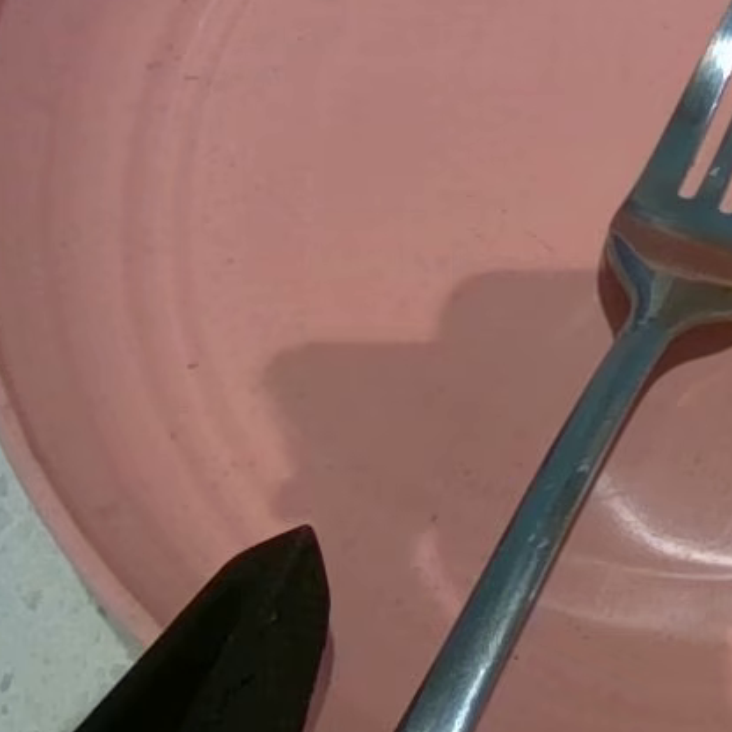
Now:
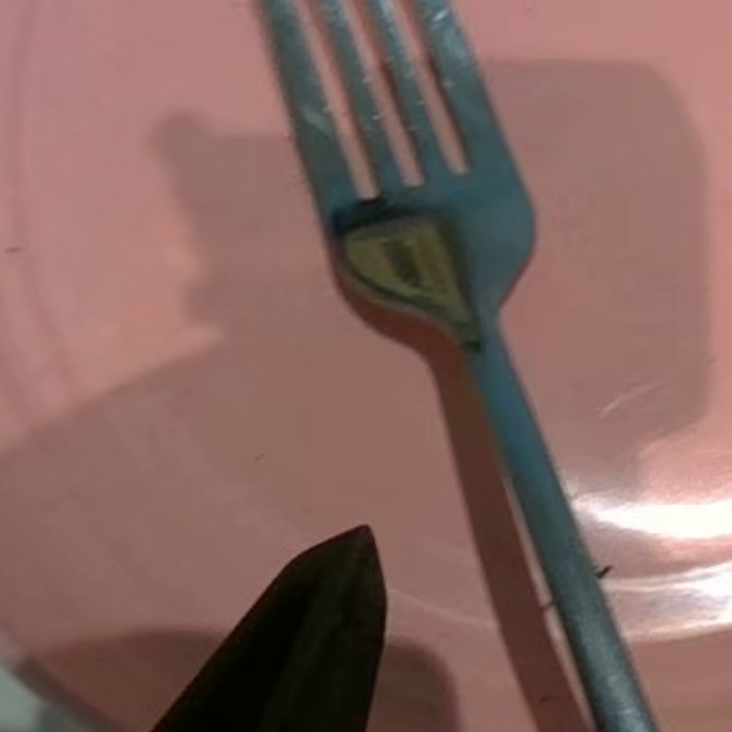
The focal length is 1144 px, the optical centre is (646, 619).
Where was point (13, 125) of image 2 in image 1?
[178, 255]
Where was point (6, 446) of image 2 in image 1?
[208, 534]
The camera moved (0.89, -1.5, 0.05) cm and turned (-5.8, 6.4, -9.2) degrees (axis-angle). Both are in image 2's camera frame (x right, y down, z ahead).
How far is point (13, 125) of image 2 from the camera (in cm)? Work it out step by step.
Same point in image 1: (178, 255)
Lens distortion: small
Without the rotation = (178, 255) rotated by (5.8, -6.4, 9.2) degrees = (79, 10)
Disparity in y = 10 - 125 = -115 px
Pixels from centre = 10 - 619 = -609 px
Depth = (focal length * move down - pixels from centre * move ahead) / disparity = (1144 * (-1.5) - (-609) * 0.05) / (-115) = (-1716 - (-30.45)) / (-115) = -1685.55 / (-115) = 14.7 cm
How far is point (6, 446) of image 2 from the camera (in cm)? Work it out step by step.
Same point in image 1: (208, 534)
Lens distortion: small
Without the rotation = (208, 534) rotated by (5.8, -6.4, 9.2) degrees = (77, 324)
Disparity in y = 324 - 446 = -122 px
Pixels from centre = 324 - 619 = -295 px
Depth = (focal length * move down - pixels from centre * move ahead) / disparity = (1144 * (-1.5) - (-295) * 0.05) / (-122) = (-1716 - (-14.75)) / (-122) = -1701.25 / (-122) = 13.9 cm
